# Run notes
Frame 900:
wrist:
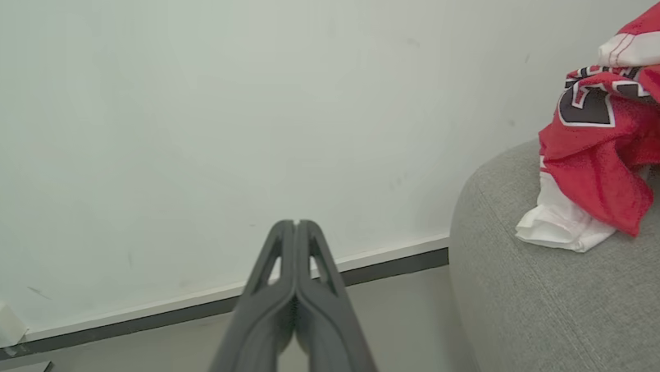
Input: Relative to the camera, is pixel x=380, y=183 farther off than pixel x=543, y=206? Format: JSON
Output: {"answer": true}
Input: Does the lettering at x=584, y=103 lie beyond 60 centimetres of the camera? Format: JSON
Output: {"answer": false}
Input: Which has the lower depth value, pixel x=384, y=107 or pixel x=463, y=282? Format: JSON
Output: {"answer": "pixel x=463, y=282"}
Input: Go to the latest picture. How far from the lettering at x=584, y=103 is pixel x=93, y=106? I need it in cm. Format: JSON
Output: {"answer_cm": 68.5}
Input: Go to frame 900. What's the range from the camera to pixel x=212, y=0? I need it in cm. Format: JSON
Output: {"answer_cm": 58.3}
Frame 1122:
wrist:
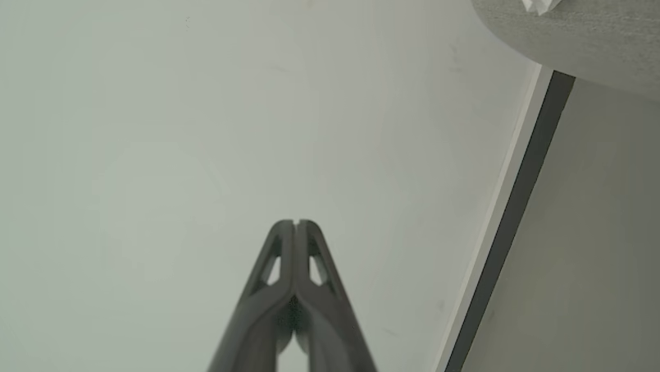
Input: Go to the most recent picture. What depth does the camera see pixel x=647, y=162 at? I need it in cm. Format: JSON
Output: {"answer_cm": 55.1}
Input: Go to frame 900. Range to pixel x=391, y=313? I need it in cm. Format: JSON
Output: {"answer_cm": 74.1}
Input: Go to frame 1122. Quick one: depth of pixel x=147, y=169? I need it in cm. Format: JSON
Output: {"answer_cm": 64.4}
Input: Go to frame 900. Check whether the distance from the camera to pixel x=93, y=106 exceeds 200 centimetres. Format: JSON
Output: {"answer": false}
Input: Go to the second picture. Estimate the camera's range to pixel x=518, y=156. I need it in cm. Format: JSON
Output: {"answer_cm": 71.2}
